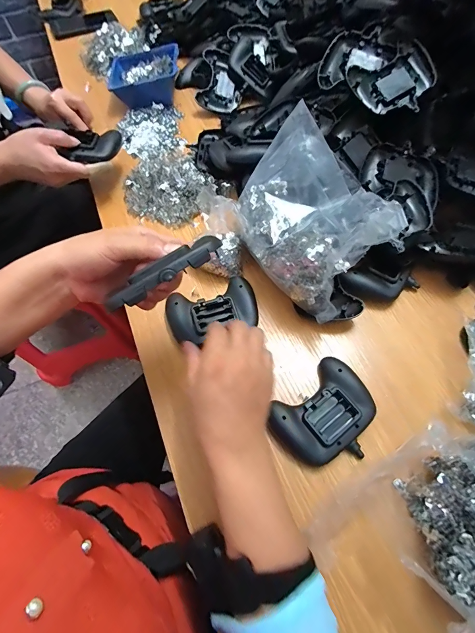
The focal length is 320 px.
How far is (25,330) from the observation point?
297mm

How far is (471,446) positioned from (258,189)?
0.379 meters

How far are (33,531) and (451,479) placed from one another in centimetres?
36.7

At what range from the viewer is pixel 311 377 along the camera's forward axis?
0.408m

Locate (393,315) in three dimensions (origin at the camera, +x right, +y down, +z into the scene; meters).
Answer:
(0.219, -0.001, 0.449)

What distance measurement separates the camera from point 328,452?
0.349m

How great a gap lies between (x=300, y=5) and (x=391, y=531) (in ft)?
3.153

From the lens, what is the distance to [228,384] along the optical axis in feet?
0.908

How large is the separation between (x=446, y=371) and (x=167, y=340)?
0.365 metres

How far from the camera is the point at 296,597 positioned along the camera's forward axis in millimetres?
229

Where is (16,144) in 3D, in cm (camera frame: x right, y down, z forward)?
(-31.4, -24.4, 45.4)

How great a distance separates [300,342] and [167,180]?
1.146ft

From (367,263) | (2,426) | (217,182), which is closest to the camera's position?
(367,263)

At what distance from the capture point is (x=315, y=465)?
1.151 ft

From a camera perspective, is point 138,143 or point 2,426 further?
point 2,426

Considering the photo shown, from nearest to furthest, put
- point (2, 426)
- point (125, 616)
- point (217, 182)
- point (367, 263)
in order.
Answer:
point (125, 616) → point (367, 263) → point (217, 182) → point (2, 426)

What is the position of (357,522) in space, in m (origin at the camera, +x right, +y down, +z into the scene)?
(0.122, 0.210, 0.326)

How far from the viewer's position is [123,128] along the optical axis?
626 mm

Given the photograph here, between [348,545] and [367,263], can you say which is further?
[367,263]

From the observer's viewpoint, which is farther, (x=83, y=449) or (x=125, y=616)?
(x=83, y=449)

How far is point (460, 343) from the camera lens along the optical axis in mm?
420

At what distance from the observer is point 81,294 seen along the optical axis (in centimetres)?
29.7

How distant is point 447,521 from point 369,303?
0.264 m
